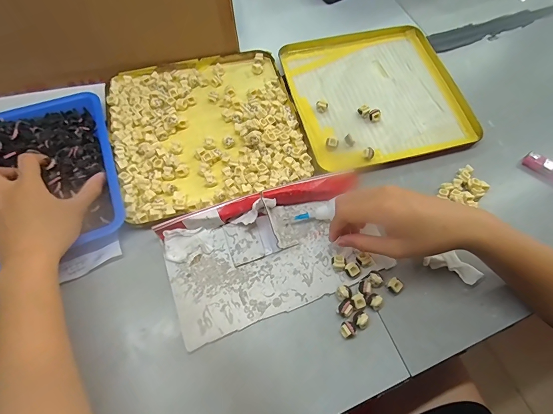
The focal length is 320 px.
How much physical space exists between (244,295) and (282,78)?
0.309 metres

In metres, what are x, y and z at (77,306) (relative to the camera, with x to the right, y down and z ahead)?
(-0.202, 0.101, 0.342)

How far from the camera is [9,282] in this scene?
0.946 feet

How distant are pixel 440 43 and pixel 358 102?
7.93 inches

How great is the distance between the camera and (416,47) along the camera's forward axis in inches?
19.77

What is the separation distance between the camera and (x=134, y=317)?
33.7 cm

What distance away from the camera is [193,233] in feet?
1.212

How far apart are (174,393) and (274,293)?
129 millimetres

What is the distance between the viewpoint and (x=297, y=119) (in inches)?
16.94

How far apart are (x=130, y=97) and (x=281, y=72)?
0.697 feet

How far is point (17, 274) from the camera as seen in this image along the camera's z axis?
292 millimetres

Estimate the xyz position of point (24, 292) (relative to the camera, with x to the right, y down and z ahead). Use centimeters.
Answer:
(-21.0, 7.1, 28.3)

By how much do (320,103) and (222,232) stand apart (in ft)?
0.736

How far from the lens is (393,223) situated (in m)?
0.286

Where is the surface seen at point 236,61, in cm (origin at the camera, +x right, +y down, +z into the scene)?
(-5.8, -21.9, 48.7)

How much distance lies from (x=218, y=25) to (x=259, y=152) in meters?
0.196

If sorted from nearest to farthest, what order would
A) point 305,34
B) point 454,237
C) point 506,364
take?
point 454,237, point 305,34, point 506,364

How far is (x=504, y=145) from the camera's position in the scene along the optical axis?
42.9 centimetres

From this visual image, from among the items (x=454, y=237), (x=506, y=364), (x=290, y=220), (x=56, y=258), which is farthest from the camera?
(x=506, y=364)

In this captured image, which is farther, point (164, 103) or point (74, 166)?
point (164, 103)

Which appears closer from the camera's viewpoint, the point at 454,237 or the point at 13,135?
the point at 454,237

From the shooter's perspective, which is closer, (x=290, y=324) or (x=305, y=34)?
(x=290, y=324)

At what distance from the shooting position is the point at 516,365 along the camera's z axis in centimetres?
97.6
